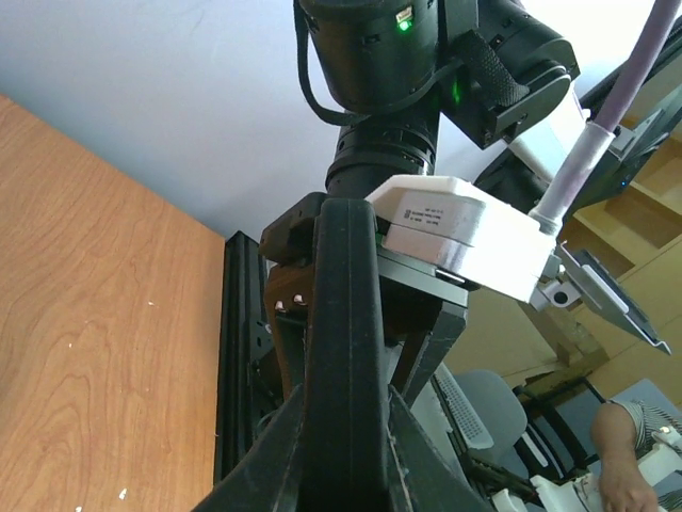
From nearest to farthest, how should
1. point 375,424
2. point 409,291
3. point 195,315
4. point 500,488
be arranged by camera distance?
point 375,424, point 409,291, point 195,315, point 500,488

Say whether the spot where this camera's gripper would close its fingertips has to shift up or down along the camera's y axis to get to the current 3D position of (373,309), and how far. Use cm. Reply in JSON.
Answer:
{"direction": "up", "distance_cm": 2.5}

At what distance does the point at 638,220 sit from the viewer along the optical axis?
2949 millimetres

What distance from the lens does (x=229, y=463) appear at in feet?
1.31

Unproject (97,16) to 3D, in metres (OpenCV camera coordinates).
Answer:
(-0.305, -0.305, 0.523)

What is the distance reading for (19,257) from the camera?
0.38 metres

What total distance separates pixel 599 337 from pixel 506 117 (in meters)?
3.10

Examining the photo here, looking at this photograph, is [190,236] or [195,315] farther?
[190,236]

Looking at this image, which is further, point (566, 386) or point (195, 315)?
point (566, 386)

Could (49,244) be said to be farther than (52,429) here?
Yes

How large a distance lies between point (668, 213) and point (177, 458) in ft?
11.43

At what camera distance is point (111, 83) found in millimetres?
568

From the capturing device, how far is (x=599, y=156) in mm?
144

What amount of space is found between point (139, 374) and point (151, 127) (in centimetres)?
38.4

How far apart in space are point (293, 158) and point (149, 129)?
0.22m

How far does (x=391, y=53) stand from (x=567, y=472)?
2.82m

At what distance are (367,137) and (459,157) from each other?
55.6 centimetres

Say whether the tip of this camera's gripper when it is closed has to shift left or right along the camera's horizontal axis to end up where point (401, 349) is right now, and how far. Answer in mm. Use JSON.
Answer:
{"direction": "right", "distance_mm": 28}

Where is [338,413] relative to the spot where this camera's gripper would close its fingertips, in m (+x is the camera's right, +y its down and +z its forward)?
(-0.001, -0.010, -0.029)

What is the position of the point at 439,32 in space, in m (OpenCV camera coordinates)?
(0.049, -0.107, 0.197)

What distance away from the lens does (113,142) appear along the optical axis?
2.005 feet

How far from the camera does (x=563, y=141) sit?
33.6cm

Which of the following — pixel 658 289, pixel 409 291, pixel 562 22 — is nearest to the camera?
pixel 409 291

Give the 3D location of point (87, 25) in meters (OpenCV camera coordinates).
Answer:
(-0.319, -0.296, 0.526)

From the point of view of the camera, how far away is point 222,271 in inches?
24.52

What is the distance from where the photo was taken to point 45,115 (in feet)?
1.88

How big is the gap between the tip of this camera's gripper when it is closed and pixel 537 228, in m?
0.09
